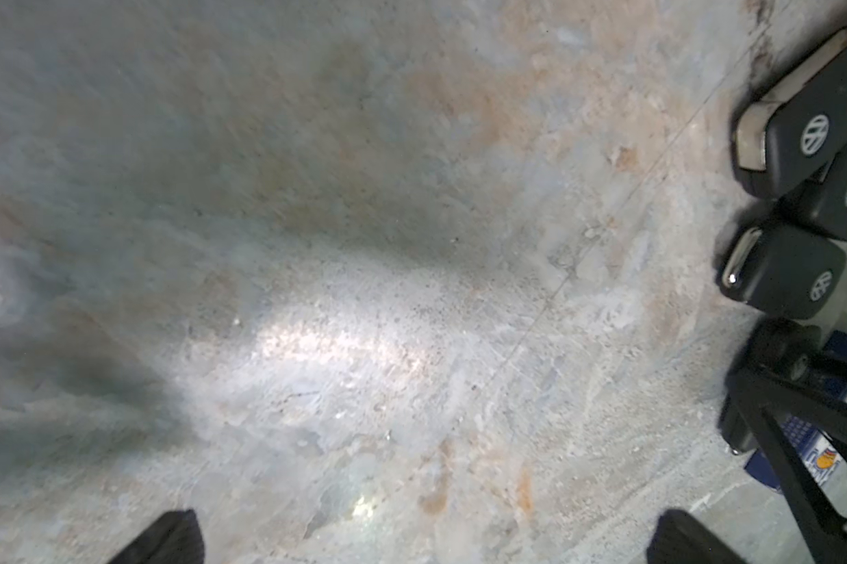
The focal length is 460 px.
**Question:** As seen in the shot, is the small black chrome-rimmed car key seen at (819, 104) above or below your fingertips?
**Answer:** Above.

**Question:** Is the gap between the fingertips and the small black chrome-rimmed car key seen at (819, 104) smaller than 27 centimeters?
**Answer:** Yes.

